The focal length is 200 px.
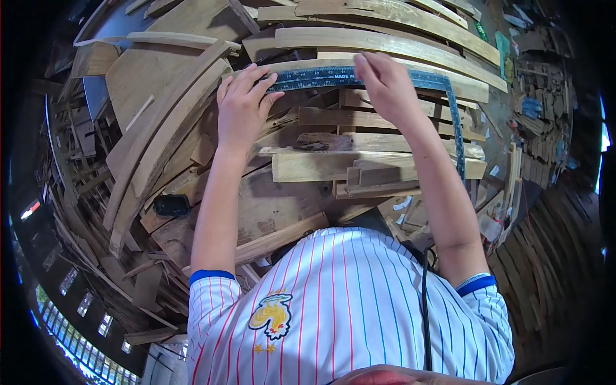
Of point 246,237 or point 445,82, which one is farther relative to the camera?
point 246,237

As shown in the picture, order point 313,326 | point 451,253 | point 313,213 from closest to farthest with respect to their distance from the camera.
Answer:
1. point 313,326
2. point 451,253
3. point 313,213

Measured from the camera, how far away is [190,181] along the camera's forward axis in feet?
1.376

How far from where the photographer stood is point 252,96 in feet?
0.876

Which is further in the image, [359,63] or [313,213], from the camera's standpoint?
[313,213]

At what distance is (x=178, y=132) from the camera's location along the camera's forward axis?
1.082 feet

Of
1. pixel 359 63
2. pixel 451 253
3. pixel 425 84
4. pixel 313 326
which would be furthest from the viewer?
pixel 425 84

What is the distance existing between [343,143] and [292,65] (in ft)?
0.596

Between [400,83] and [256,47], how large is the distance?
299 millimetres

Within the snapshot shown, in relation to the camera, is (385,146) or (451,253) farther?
(385,146)

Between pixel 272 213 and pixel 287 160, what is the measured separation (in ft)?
0.551

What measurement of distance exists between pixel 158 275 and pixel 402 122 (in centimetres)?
204.6

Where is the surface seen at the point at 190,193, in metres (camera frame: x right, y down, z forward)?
(-0.309, -0.006, 0.429)

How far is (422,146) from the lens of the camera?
23.9 cm

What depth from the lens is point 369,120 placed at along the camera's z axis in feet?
1.210

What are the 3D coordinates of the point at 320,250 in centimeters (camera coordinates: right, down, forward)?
(1.2, 9.6, 33.7)

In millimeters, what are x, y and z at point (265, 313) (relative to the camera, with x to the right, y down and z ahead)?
(-59, 144, 208)

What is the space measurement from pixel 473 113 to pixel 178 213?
214.3 cm

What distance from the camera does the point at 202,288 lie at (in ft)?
0.841

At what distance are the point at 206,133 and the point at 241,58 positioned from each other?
184 mm

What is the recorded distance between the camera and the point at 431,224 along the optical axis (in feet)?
0.983

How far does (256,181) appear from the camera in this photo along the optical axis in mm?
435

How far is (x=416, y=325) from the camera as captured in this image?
0.161 meters
